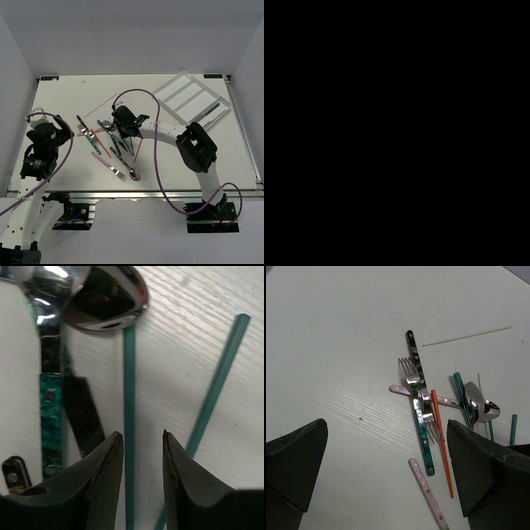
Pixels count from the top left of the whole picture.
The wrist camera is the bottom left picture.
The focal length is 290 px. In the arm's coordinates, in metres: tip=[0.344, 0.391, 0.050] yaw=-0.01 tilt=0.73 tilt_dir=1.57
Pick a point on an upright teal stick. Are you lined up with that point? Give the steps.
Upright teal stick: at (130, 372)
Spot straight below the gripper: (144, 425)
Gap right in the picture ≈ -0.009 m
Gap up in the picture ≈ 0.032 m
Picture right, in the arm's axes = (cos(yaw), sin(yaw)) = (cos(-0.01), sin(-0.01)) = (1.000, -0.010)
Picture up, in the arm's axes = (-sin(yaw), cos(yaw)) = (0.010, 1.000)
Move = gap right · picture right + gap up · picture up = -0.009 · (1.000, -0.010) + 0.032 · (0.010, 1.000) = (-0.009, 0.032) m
New position = tip + move = (0.344, 0.391) + (-0.009, 0.032) = (0.335, 0.423) m
Length of the move = √((-0.009)² + 0.032²) = 0.033 m
Lined up (within 0.02 m)? 0.033 ≥ 0.02, so no
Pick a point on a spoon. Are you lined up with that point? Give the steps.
Spoon: at (106, 294)
Spot straight below the gripper: (144, 425)
Gap right in the picture ≈ -0.019 m
Gap up in the picture ≈ 0.072 m
Picture right, in the arm's axes = (cos(yaw), sin(yaw)) = (cos(-0.01), sin(-0.01)) = (1.000, -0.010)
Picture up, in the arm's axes = (-sin(yaw), cos(yaw)) = (0.010, 1.000)
Move = gap right · picture right + gap up · picture up = -0.019 · (1.000, -0.010) + 0.072 · (0.010, 1.000) = (-0.018, 0.072) m
New position = tip + move = (0.344, 0.391) + (-0.018, 0.072) = (0.326, 0.463) m
Length of the move = √((-0.018)² + 0.072²) = 0.074 m
Lined up (within 0.02 m)? 0.074 ≥ 0.02, so no
